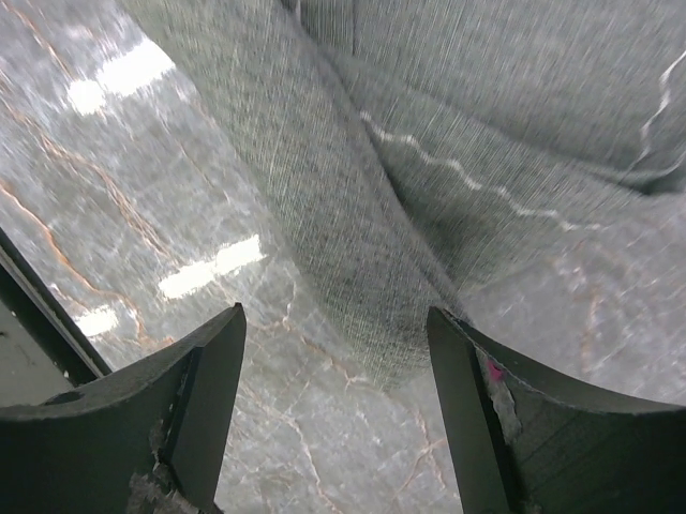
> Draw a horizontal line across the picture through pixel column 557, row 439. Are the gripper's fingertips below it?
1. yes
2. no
2. no
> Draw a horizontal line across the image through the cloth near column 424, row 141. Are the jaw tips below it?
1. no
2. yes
2. yes
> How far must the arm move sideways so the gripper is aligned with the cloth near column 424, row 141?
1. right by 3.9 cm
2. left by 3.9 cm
1. right by 3.9 cm
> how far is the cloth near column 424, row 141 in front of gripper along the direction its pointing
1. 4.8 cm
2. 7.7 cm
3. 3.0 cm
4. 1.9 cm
2. 7.7 cm
